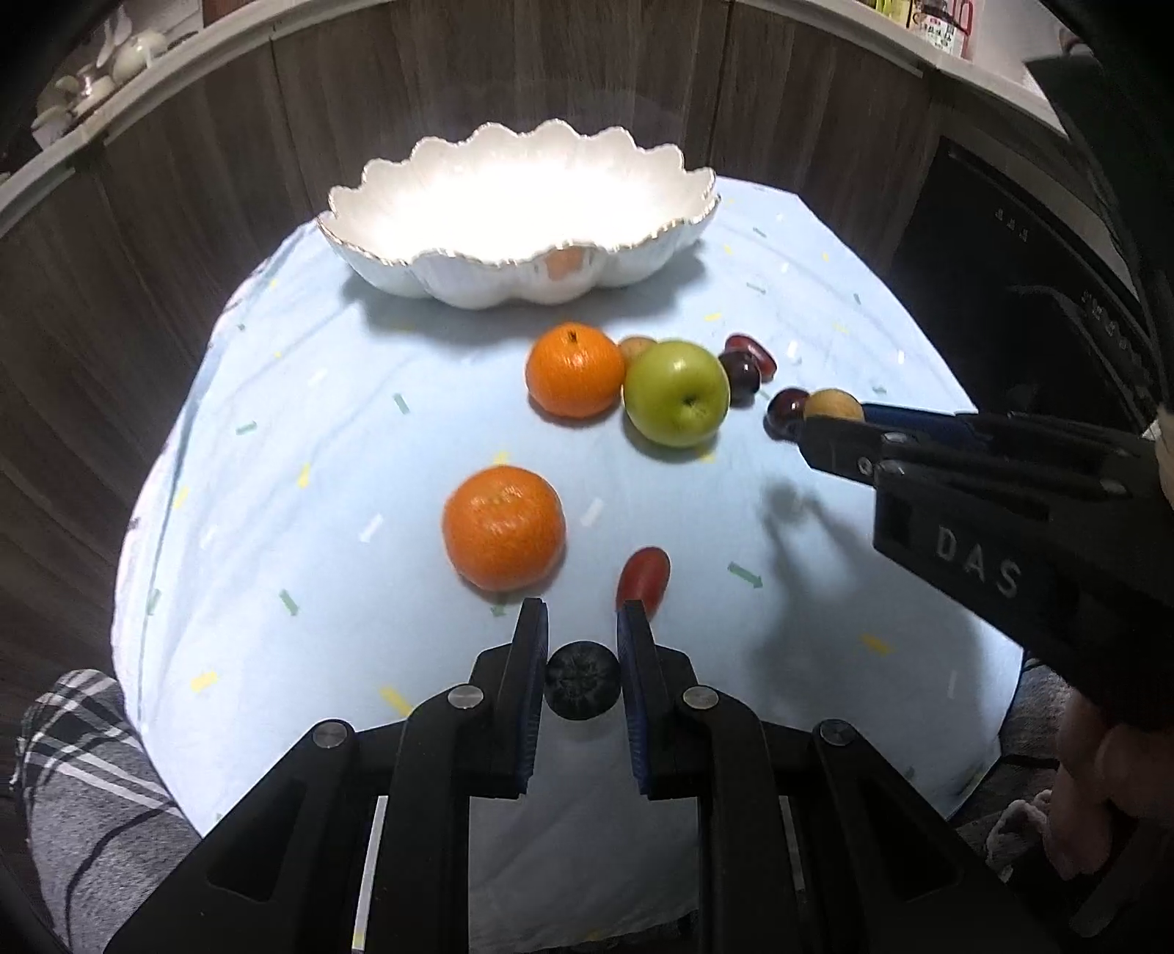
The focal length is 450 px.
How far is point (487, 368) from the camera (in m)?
0.232
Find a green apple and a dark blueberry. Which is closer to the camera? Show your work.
Green apple: pixel (674, 389), depth ≈ 17.9 cm
Dark blueberry: pixel (580, 687), depth ≈ 10.4 cm
Comparison: 10.4 < 17.9
Closer: dark blueberry
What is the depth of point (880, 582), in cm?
17.0
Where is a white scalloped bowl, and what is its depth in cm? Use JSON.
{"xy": [552, 213], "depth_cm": 33.2}
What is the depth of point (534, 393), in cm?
20.5
